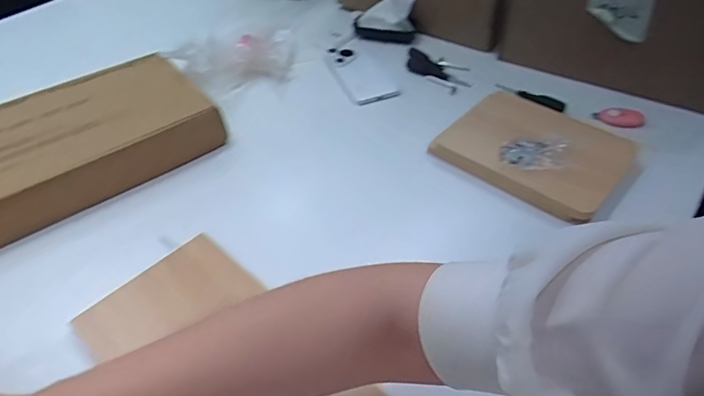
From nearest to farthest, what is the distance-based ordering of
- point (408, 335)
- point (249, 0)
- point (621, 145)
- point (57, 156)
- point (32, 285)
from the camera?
point (408, 335) → point (32, 285) → point (57, 156) → point (621, 145) → point (249, 0)

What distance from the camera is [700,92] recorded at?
33.50 inches

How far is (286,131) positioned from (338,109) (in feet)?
0.28

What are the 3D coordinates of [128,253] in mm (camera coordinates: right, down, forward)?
(-242, 60, 523)

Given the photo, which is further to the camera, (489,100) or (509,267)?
(489,100)

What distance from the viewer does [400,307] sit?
304 millimetres

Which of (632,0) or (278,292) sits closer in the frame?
(278,292)

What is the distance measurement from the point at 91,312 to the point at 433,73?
1.916 feet

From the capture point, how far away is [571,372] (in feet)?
0.84

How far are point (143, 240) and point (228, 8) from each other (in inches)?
31.22

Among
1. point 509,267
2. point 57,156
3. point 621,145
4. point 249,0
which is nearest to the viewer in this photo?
point 509,267

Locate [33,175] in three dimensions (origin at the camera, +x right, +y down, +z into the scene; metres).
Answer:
(-0.362, -0.025, 0.549)

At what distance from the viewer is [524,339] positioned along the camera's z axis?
0.800 ft

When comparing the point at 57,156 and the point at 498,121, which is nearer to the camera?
the point at 57,156

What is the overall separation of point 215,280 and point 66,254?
18.4cm

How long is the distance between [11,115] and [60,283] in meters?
0.26

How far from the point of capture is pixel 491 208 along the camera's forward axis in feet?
1.99

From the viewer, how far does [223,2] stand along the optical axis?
1.15 m

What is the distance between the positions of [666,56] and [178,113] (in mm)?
741

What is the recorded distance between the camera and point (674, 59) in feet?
2.55

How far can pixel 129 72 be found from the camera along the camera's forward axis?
66.8cm

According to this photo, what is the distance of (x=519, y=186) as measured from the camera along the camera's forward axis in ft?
1.82

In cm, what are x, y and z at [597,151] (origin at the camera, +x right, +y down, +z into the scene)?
(30.4, -5.8, 60.1)
